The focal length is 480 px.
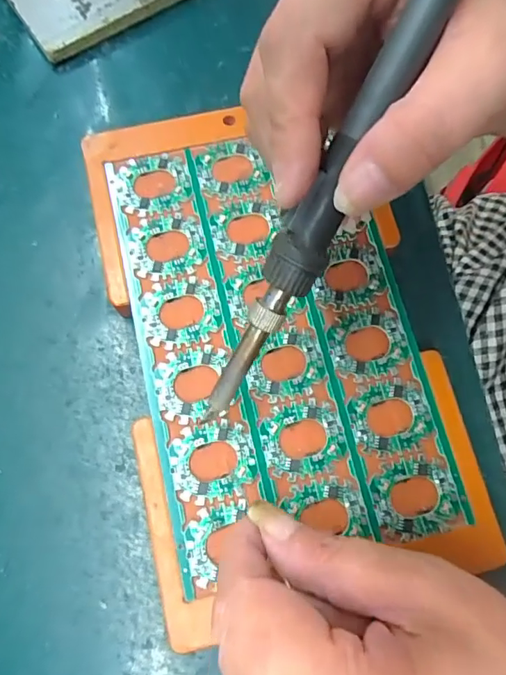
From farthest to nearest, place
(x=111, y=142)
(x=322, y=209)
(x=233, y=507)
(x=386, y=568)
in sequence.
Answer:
(x=111, y=142) > (x=233, y=507) > (x=322, y=209) > (x=386, y=568)

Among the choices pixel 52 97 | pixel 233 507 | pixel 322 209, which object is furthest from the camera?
pixel 52 97

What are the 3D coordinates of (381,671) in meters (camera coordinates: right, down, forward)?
(0.027, 0.070, 0.096)

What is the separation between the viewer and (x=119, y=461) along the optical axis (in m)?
0.215

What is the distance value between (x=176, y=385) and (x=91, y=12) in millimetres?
222

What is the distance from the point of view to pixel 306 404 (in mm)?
206

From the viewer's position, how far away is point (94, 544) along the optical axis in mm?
205

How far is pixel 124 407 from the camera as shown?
223 millimetres

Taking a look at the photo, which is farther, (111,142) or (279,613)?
(111,142)

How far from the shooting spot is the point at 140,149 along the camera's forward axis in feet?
0.810

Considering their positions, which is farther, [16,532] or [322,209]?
[16,532]

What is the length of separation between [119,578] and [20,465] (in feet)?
0.219

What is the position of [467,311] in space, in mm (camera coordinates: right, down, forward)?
(147, -18, 325)

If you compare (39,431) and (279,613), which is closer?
(279,613)

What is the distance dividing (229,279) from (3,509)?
142 mm

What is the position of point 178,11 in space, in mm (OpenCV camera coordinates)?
(-44, -190, 293)

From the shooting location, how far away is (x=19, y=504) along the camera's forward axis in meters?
0.210

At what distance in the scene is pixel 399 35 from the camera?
138mm

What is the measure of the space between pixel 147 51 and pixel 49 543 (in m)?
0.264

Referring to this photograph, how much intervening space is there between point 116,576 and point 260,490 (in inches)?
2.87

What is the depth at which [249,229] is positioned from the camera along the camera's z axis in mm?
233

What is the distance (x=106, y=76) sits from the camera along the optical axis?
0.277 meters

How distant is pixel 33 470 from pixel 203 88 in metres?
0.220
